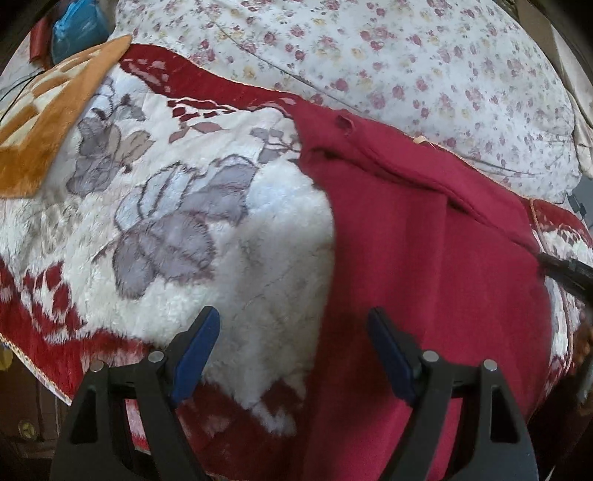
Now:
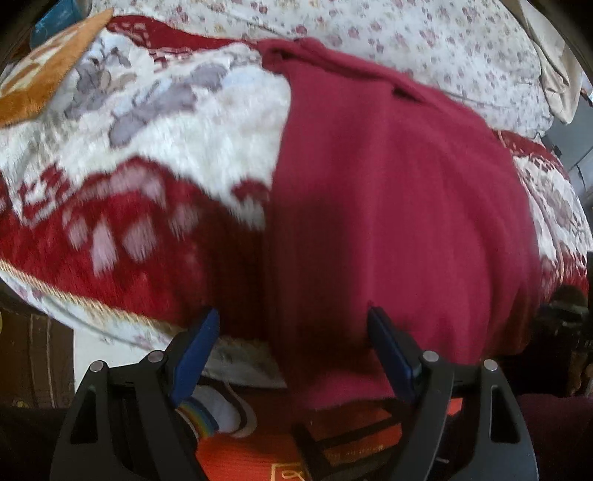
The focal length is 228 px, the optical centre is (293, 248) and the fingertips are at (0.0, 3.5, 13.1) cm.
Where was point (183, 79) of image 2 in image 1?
[200, 178]
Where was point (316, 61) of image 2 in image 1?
[366, 164]
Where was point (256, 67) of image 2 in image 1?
[291, 165]
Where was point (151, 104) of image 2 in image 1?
[159, 222]
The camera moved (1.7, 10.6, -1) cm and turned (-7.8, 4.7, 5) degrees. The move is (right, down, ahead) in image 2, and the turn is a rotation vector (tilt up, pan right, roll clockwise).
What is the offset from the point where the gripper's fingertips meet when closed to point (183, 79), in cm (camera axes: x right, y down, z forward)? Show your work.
Match in image 1: (200, 178)
Lens distortion: too large to triangulate
Depth ≈ 17.0 cm
Right of the camera ≈ -11.6 cm
Down from the camera ≈ -17.9 cm
From the fingertips = (right, down, depth) - fingertips = (-11.6, -17.9, 17.0) - (0.0, 3.5, 13.1) = (-11.6, -21.4, 3.9) cm
Between the fingers? no
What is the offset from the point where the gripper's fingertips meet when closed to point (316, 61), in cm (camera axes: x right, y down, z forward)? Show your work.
Match in image 1: (366, 164)
Lens distortion: too large to triangulate
Depth ≈ 19.0 cm
Right of the camera ≈ 2.6 cm
Down from the camera ≈ -20.9 cm
From the fingertips = (right, down, depth) - fingertips = (2.6, -20.9, 19.0) - (0.0, 3.5, 13.1) = (2.6, -24.4, 5.9) cm
Between the fingers? no
